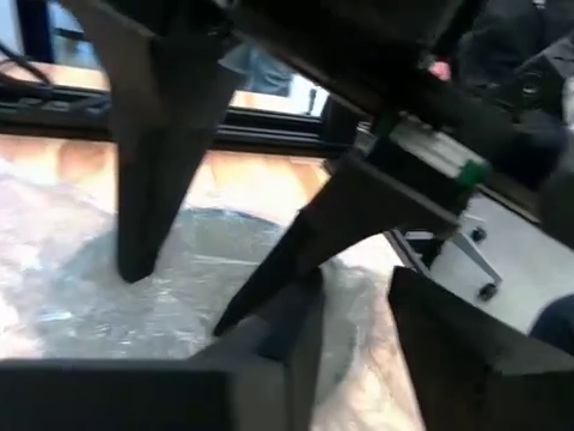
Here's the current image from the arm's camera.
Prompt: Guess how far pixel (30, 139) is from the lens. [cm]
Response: 33.0 cm

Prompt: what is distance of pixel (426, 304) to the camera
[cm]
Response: 7.9 cm

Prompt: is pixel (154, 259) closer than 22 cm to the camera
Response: yes

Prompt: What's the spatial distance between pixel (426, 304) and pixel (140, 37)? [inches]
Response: 3.4 in

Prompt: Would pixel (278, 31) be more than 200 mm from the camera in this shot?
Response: no

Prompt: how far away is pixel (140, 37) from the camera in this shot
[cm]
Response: 9.1 cm

